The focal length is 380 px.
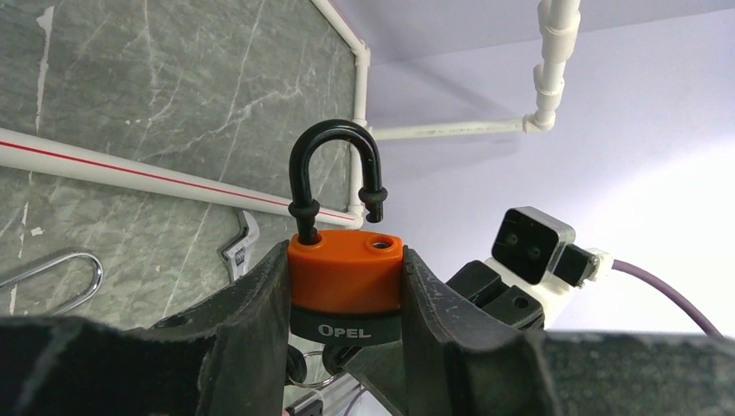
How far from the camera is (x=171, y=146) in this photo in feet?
1.286

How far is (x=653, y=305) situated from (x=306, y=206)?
0.775 metres

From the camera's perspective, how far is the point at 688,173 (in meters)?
0.665

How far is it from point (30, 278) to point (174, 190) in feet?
0.430

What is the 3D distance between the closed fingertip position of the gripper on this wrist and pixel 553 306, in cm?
15.4

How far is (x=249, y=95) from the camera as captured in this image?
506 millimetres

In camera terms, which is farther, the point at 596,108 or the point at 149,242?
the point at 596,108

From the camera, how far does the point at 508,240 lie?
0.258 meters

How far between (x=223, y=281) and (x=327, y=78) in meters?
0.434

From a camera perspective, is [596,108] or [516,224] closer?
[516,224]

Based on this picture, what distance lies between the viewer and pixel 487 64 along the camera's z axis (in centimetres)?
81.9

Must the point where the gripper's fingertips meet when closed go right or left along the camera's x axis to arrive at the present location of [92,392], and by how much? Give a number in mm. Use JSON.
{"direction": "left", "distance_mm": 25}

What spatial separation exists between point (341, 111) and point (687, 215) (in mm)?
667

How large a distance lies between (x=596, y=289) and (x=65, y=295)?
781mm

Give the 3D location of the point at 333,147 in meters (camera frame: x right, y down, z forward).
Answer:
(-0.065, -0.123, 0.736)

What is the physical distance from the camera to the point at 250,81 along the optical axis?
1.668 ft

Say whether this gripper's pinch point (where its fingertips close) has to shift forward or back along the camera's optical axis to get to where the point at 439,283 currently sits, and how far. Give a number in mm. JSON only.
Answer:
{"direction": "back", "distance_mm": 46}

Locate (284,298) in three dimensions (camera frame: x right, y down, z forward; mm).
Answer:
(-27, 29, 122)

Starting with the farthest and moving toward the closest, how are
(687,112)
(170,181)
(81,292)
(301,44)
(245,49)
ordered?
1. (687,112)
2. (301,44)
3. (245,49)
4. (170,181)
5. (81,292)

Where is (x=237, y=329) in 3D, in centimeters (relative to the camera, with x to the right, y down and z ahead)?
(-2.6, 2.4, 7.6)

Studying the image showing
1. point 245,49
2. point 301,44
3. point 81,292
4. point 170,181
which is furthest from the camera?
point 301,44

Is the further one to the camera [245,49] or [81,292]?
[245,49]

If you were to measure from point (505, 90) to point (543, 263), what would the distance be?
655mm

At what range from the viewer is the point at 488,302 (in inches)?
9.01

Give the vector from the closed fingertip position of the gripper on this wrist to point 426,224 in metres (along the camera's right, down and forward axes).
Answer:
(0.137, 0.014, 0.676)

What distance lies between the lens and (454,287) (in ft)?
0.752

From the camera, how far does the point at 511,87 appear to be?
79.4 cm
